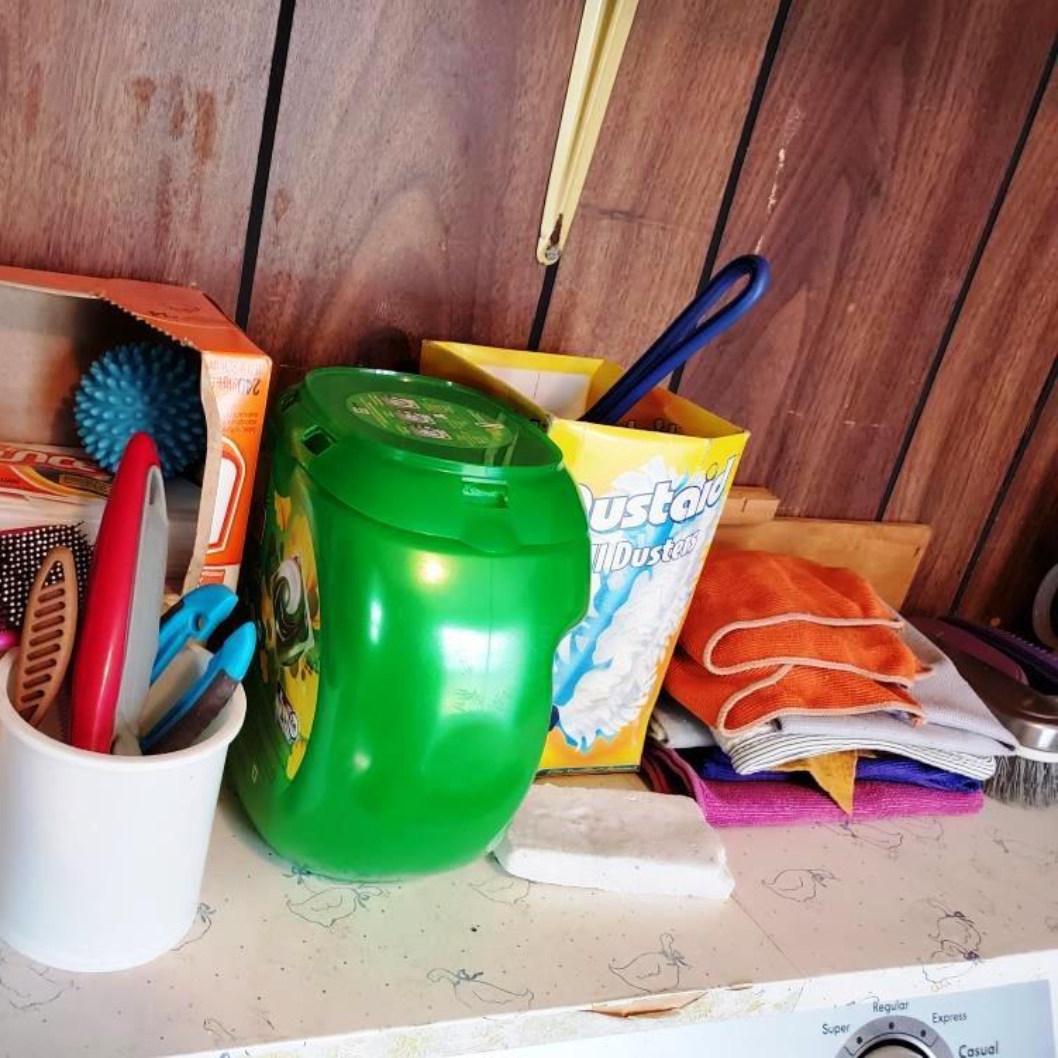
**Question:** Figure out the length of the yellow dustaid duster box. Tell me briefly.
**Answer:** Somewhere around 21.8 centimetres.

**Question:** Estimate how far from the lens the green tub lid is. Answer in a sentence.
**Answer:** The depth is 74.9 centimetres.

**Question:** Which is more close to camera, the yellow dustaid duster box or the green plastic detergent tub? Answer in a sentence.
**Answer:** The green plastic detergent tub is closer.

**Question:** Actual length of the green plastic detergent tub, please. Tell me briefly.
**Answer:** Maybe 22.9 centimetres.

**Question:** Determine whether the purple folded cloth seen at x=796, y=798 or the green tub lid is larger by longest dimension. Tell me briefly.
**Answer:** The purple folded cloth, at its longest.

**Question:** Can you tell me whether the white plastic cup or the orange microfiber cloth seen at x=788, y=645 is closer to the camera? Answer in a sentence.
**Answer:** The white plastic cup is nearer the lens.

